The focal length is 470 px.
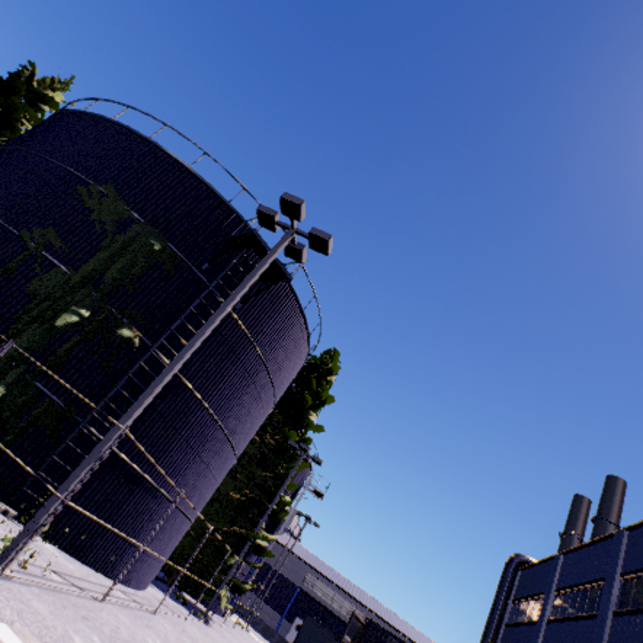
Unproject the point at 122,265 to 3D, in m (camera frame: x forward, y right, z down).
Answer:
(15.41, -6.84, -1.97)

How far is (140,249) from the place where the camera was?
52.1ft

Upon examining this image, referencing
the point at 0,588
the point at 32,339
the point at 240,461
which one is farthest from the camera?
the point at 240,461

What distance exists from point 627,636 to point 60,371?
25856 mm

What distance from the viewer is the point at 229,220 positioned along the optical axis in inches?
707

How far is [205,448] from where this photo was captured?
720 inches

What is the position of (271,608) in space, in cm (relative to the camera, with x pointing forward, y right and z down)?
(5802, -623, 3342)

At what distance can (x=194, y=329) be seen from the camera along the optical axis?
16.8 meters

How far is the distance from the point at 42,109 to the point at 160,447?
20.5 metres

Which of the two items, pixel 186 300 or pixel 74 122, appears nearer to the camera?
pixel 186 300

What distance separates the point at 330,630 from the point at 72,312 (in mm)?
29706

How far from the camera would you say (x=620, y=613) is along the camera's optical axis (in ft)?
78.2

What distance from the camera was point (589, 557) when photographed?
29345 millimetres

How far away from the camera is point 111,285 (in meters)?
15.2

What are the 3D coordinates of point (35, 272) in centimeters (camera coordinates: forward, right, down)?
(1439, -927, -162)

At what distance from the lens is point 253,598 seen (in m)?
58.5

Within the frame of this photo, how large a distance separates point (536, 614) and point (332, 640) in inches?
533

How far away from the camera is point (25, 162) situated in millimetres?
16547

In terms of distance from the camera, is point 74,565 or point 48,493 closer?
point 48,493

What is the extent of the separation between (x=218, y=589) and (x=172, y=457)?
12759 millimetres

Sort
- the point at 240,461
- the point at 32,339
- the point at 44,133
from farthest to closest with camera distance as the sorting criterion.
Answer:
the point at 240,461
the point at 44,133
the point at 32,339

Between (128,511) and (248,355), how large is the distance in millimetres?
6783

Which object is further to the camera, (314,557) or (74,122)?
(314,557)
